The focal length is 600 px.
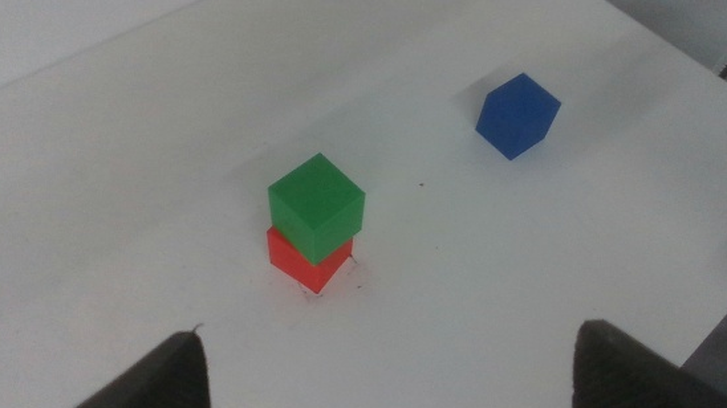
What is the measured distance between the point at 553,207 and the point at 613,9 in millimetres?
296

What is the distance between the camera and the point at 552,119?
563 mm

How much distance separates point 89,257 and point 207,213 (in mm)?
100

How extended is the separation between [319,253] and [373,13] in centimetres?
34.6

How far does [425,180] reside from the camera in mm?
555

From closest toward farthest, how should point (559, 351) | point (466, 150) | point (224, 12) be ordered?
point (559, 351), point (466, 150), point (224, 12)

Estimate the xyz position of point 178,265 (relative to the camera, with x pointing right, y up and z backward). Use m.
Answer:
(-0.153, -0.051, -0.499)

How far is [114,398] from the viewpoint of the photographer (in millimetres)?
90

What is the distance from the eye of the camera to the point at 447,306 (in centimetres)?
48.6

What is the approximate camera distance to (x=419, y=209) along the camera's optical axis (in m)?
0.537

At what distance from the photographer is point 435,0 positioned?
694mm

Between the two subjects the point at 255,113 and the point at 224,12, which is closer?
the point at 255,113

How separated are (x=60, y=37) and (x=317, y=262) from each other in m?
0.373

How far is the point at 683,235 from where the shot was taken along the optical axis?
531 mm

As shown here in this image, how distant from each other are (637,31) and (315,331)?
19.69 inches

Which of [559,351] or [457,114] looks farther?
[457,114]

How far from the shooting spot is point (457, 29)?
2.195 ft

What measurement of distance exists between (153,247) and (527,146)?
0.351 meters

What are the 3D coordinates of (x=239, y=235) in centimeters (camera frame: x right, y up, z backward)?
(-10.6, -2.7, -51.7)

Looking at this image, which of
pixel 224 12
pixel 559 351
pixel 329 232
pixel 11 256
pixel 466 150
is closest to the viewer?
pixel 329 232

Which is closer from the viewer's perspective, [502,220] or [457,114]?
[502,220]

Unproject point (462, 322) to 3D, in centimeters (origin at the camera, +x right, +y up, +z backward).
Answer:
(8.0, -9.6, -47.9)

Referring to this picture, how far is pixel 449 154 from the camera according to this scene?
0.574 meters
